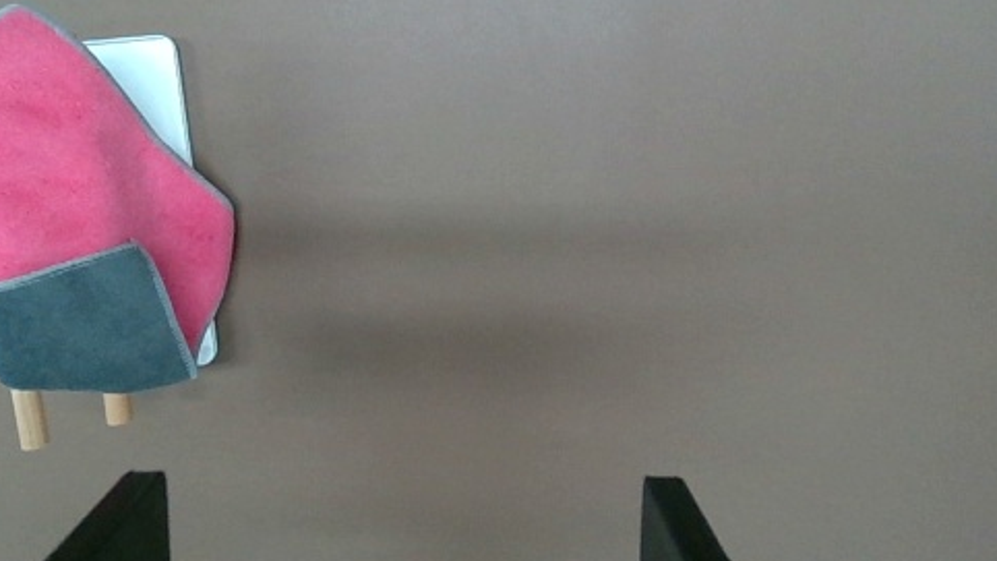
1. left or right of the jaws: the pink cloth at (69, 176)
Left.
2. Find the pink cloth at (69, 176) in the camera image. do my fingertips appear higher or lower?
Lower.
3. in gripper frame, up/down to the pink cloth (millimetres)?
41 millimetres up.
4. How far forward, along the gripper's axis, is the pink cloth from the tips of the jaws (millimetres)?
307 millimetres.
